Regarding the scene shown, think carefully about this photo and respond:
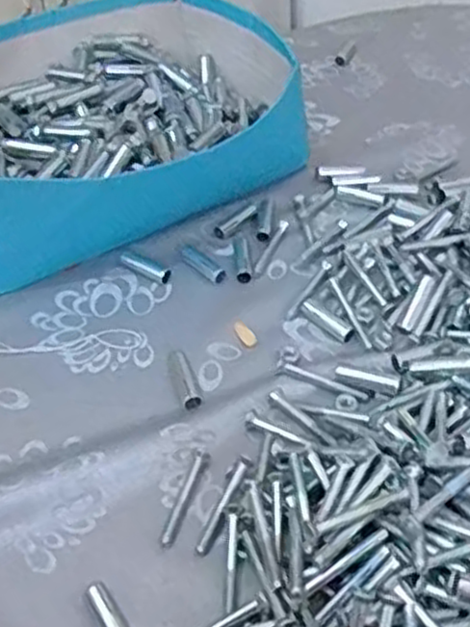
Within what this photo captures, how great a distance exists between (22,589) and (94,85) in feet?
1.351

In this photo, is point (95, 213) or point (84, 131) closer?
point (95, 213)

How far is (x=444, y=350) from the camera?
0.476 m

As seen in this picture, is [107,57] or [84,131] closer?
[84,131]

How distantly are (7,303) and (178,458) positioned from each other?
0.584 ft

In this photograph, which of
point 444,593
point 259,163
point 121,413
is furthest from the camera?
point 259,163

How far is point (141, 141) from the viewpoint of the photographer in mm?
561

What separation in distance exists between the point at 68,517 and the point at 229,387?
12.2 centimetres

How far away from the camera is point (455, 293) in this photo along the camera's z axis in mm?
501

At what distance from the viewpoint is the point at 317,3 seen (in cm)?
129.9

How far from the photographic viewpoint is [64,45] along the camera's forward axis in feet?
2.192

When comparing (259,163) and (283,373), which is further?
(259,163)

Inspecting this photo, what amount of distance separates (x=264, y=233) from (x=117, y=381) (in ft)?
0.543

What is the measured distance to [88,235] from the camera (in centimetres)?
52.5

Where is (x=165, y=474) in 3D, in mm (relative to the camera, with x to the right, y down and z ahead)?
(-38, 88, 423)

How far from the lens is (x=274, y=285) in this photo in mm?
531

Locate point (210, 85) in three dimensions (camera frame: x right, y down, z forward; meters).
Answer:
(-0.022, -0.204, 0.676)

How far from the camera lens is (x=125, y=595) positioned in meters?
0.377

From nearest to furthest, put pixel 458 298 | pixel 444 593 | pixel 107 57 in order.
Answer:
pixel 444 593, pixel 458 298, pixel 107 57

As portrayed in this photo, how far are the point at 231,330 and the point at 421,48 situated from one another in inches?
16.90

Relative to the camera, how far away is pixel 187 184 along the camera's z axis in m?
0.535

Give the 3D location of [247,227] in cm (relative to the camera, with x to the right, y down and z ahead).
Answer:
(0.9, -6.5, 57.3)

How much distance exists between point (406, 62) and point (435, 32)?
0.072 m
